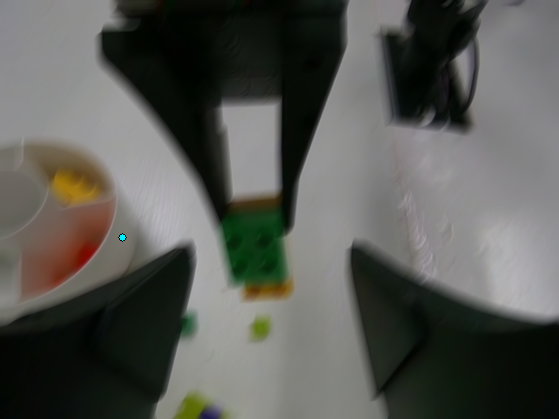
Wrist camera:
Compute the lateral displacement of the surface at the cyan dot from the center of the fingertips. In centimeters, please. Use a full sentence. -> The horizontal offset in the image from the tool tip to the surface at the cyan dot is 13.6 cm left.
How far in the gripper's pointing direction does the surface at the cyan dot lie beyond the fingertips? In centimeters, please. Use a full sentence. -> The gripper's remaining advance to be level with the surface at the cyan dot is 9.4 cm.
